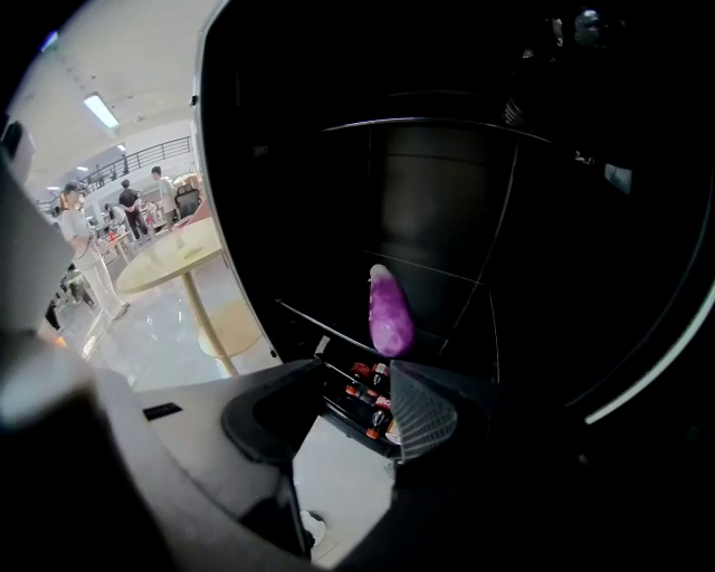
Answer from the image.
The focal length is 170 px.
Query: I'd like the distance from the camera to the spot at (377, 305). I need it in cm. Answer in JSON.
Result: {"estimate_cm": 17.0}
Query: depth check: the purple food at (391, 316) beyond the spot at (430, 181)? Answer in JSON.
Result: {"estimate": false}
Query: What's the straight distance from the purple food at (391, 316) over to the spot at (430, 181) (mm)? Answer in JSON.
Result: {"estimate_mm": 290}
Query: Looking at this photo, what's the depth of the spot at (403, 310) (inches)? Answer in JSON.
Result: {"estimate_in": 6.2}
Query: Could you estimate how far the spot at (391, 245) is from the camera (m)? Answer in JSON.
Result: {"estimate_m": 0.404}
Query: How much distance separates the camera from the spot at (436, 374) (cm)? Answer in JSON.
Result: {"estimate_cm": 7.3}
